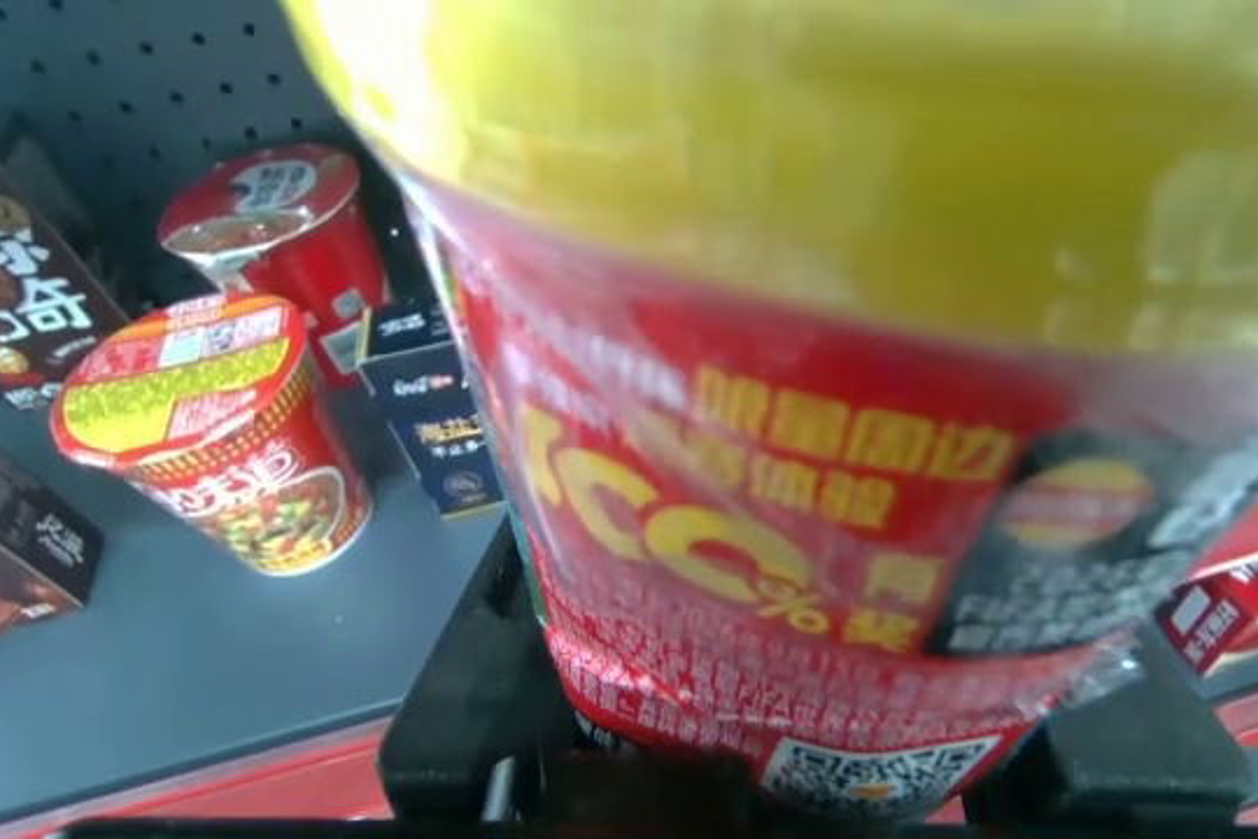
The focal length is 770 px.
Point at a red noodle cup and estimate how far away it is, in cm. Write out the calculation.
Pixel: (192, 411)
Opposite edges: (178, 514), (299, 312)
Apparent size = sqrt((299 - 178)**2 + (514 - 312)**2) = 235 px
True size ~ 9.0 cm
Depth = focal length * true size / apparent size = 770 * 9.0 / 235 = 29.5 cm
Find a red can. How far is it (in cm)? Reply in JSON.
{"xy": [264, 222], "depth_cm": 35.5}
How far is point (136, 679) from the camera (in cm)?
32.2
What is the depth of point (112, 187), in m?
0.398
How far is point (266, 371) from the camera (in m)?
0.289
